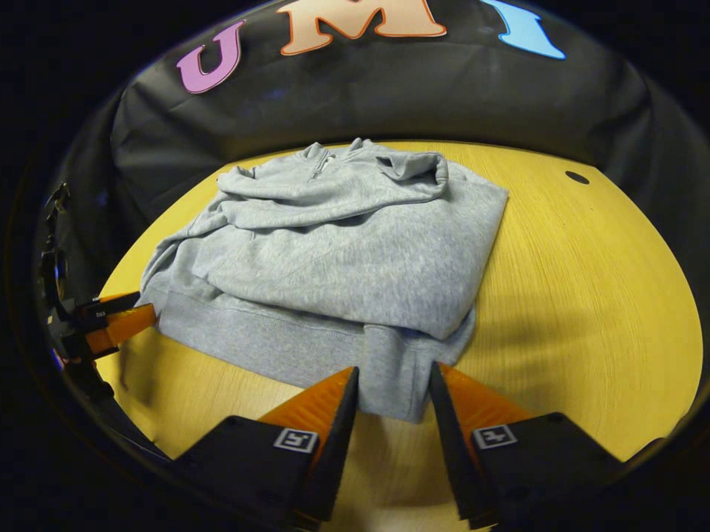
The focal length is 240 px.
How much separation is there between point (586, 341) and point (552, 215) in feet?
0.63

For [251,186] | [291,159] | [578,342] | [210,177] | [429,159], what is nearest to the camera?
[578,342]

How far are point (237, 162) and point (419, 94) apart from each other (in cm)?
56.6

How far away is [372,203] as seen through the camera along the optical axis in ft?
0.69

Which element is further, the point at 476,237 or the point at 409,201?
the point at 409,201

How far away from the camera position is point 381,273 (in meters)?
0.16

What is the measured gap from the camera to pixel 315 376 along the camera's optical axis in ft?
0.46

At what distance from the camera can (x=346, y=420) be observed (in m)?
0.09

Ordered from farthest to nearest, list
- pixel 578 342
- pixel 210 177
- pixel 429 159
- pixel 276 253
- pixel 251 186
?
pixel 210 177 → pixel 251 186 → pixel 276 253 → pixel 429 159 → pixel 578 342

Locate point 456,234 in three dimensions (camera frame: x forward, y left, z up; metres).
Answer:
(0.171, -0.078, 0.028)

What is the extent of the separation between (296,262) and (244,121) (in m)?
0.60

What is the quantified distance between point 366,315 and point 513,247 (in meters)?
0.16

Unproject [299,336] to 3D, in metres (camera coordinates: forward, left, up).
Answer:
(0.161, 0.042, -0.057)

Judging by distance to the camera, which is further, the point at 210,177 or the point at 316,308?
the point at 210,177

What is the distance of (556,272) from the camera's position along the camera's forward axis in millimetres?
158

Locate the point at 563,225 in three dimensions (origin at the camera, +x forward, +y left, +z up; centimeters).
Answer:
(19.8, -24.6, 5.9)

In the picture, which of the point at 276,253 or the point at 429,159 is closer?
the point at 429,159

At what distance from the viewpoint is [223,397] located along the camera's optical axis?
137 mm

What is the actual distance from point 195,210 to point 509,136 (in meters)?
0.72

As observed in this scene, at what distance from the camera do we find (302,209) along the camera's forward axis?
0.885 feet

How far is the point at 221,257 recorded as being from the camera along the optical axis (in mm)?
241

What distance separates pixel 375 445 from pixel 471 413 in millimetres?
70

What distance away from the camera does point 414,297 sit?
0.14 m
